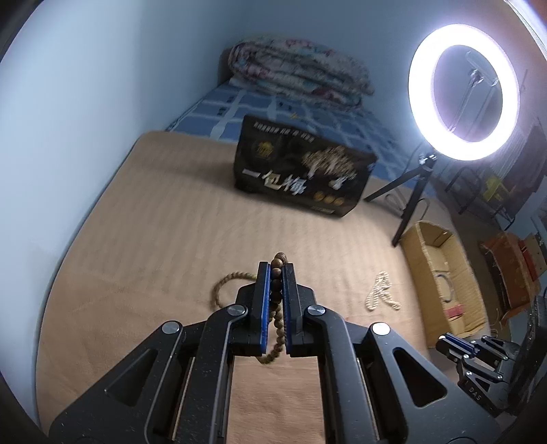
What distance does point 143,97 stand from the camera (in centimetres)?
35.6

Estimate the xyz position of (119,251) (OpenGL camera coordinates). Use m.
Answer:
(-0.226, -0.053, -0.244)

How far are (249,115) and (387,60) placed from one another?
1.514 metres

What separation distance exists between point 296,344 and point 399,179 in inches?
17.35

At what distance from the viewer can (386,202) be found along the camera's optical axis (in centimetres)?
49.5

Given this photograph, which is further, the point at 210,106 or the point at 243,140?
the point at 210,106

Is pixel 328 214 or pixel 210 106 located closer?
pixel 328 214

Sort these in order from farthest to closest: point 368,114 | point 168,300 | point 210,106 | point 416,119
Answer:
point 368,114 > point 210,106 > point 416,119 > point 168,300

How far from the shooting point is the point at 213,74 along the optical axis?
30.60 inches

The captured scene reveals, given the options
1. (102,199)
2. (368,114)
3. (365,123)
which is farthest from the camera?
(368,114)

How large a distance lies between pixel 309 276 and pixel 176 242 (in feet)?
0.668

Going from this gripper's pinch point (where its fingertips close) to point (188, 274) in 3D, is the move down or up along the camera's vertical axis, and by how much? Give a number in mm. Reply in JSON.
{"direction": "down", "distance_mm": 44}

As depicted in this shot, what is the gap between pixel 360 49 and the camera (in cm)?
104.0

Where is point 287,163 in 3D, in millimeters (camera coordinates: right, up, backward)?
(22, 87, -348)

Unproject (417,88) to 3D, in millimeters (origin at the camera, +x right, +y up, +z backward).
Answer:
(218, 193, -221)

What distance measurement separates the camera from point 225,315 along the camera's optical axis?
0.069 metres

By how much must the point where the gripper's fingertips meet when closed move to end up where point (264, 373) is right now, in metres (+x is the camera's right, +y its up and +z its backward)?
(-0.011, -0.152, -0.066)

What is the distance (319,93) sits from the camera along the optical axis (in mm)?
922

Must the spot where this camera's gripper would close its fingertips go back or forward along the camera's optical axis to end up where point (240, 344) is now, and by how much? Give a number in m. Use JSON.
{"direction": "back", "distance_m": 0.070}

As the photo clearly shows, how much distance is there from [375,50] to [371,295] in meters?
1.596

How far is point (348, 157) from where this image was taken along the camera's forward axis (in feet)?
1.072

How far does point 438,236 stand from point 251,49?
39.71 inches

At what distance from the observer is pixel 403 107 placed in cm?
133.1

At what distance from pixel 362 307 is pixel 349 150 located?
0.823 ft

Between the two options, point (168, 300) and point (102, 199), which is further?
point (102, 199)

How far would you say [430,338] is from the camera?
0.791ft

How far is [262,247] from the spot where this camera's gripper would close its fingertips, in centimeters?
19.0
